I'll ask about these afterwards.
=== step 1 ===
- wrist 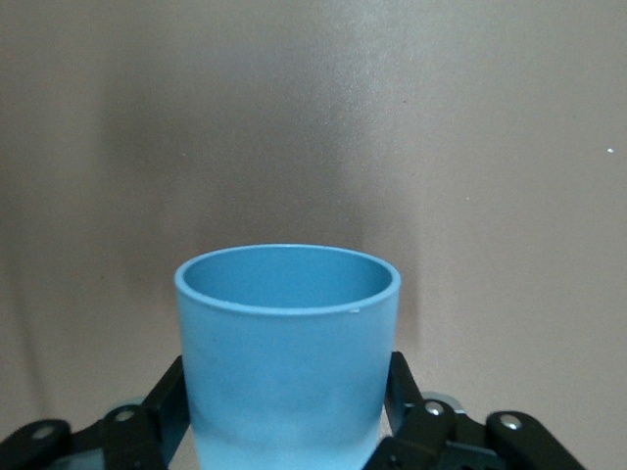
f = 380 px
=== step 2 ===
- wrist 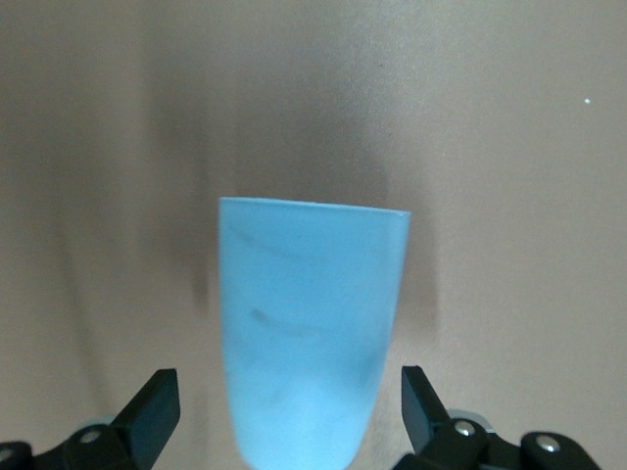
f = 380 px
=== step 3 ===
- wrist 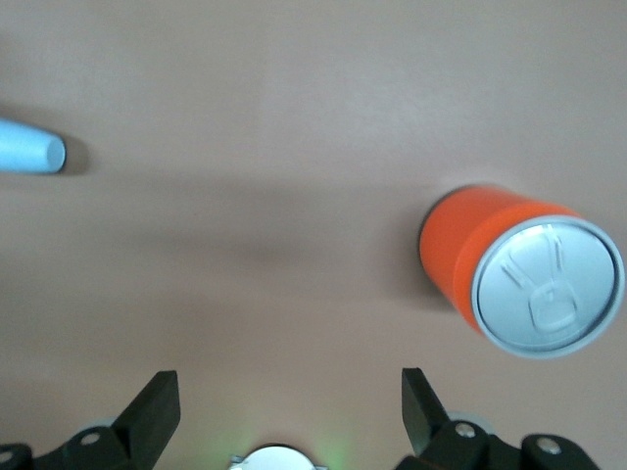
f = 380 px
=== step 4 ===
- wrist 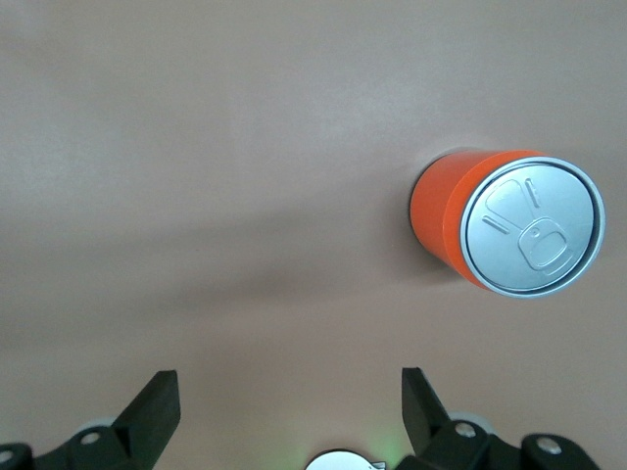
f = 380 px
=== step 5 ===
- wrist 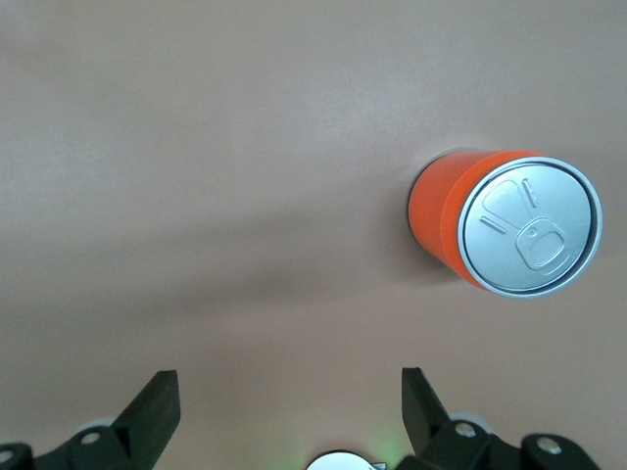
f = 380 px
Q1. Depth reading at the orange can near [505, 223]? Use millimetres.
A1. In camera coordinates, the orange can near [505, 223] has a depth of 429 mm.

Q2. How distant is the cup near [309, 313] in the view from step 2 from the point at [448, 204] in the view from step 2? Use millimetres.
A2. A straight line from the point at [448, 204] in the view from step 2 to the cup near [309, 313] in the view from step 2 would be 91 mm long.

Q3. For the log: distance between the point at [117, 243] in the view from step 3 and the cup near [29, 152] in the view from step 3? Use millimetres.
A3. The 3D distance between the point at [117, 243] in the view from step 3 and the cup near [29, 152] in the view from step 3 comes to 177 mm.

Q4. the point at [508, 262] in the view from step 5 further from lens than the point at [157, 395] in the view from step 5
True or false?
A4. True.

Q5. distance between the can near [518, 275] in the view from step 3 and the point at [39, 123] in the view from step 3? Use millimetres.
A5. The vector from the can near [518, 275] in the view from step 3 to the point at [39, 123] in the view from step 3 has a length of 701 mm.

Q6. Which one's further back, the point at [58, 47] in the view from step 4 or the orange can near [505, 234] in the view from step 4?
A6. Comparing how far the point at [58, 47] in the view from step 4 and the orange can near [505, 234] in the view from step 4 are from the camera, the farther is the point at [58, 47] in the view from step 4.

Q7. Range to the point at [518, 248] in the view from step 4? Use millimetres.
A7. The camera is separated from the point at [518, 248] in the view from step 4 by 434 mm.

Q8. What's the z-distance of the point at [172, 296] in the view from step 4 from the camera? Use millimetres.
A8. The point at [172, 296] in the view from step 4 lies at roughly 659 mm from the camera.

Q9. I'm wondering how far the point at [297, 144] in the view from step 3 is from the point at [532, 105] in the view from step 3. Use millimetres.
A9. The segment joining the point at [532, 105] in the view from step 3 and the point at [297, 144] in the view from step 3 has a length of 351 mm.

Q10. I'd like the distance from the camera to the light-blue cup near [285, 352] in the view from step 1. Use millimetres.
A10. From the look of it, the light-blue cup near [285, 352] in the view from step 1 is 107 mm from the camera.

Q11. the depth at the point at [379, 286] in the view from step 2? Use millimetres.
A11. Measured from the camera, the point at [379, 286] in the view from step 2 is 156 mm away.

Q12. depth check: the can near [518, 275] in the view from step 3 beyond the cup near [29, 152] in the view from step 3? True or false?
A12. False.

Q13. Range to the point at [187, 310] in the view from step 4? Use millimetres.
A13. The distance from the camera to the point at [187, 310] in the view from step 4 is 665 mm.

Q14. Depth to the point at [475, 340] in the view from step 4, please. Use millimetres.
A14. The camera sees the point at [475, 340] in the view from step 4 at a depth of 674 mm.

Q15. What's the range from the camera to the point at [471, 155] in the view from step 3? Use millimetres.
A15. The distance between the lens and the point at [471, 155] in the view from step 3 is 572 mm.

